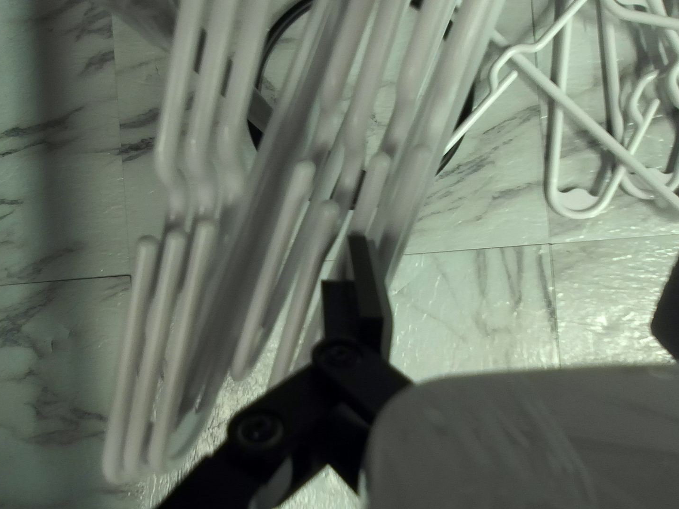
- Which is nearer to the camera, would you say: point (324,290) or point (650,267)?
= point (324,290)
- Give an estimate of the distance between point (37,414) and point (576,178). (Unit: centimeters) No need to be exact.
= 44
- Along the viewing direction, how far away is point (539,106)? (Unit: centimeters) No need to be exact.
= 36
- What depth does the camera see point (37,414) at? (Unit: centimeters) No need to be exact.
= 40
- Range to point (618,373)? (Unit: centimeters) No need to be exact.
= 9
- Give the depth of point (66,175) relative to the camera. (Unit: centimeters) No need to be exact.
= 40
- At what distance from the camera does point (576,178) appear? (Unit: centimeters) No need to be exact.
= 35
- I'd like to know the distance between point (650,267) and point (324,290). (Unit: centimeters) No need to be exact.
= 29
